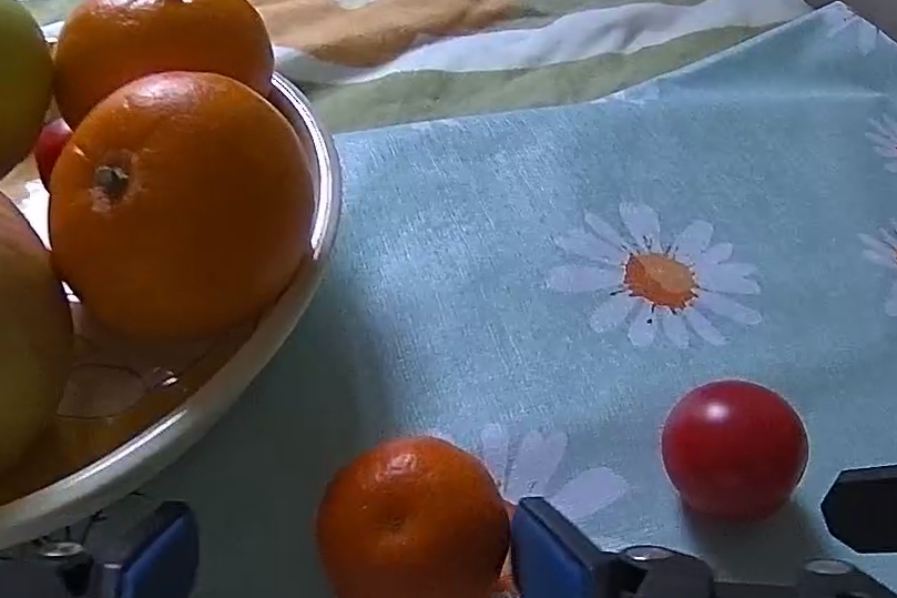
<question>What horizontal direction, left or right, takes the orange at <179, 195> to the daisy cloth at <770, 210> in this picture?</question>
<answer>right</answer>
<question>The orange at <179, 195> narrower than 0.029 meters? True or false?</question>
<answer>False.</answer>
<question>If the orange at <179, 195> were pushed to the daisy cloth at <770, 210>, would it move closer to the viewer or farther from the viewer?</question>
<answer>farther</answer>
